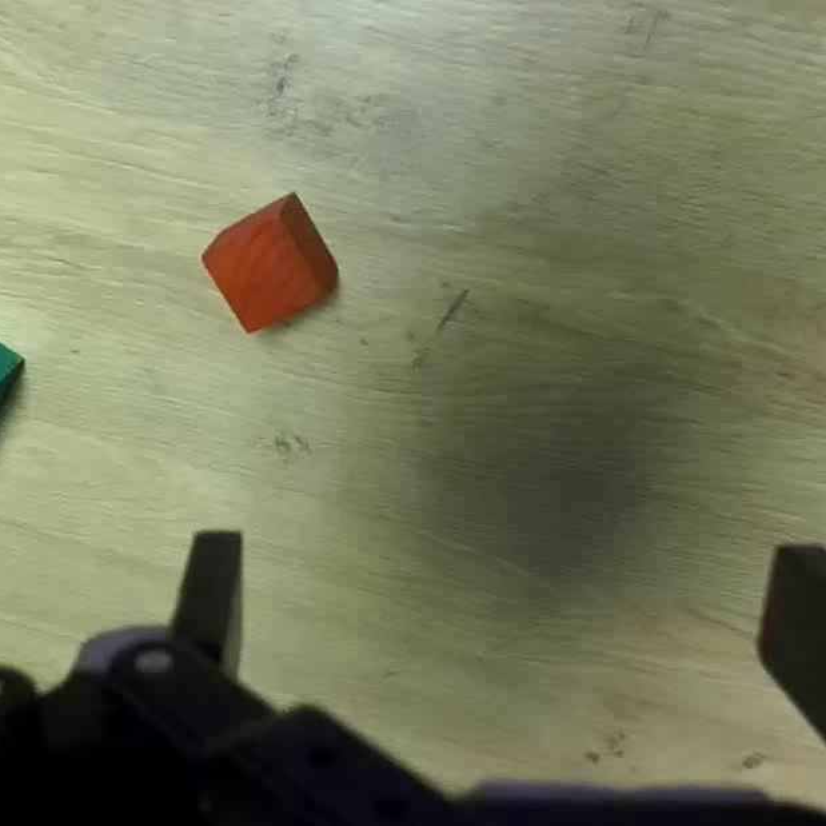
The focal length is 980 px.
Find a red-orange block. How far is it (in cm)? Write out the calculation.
Position in the image: (267, 255)
Edge pixels: (223, 293), (321, 238)
Size in the image = sqrt((321 - 223)^2 + (293 - 238)^2) = 112 px
True size: about 4.8 cm
Depth = focal length * true size / size in the image = 980 * 4.8 / 112 = 42.0 cm
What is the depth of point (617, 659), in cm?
51.4
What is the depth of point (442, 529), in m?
0.492
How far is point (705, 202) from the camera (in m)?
0.394
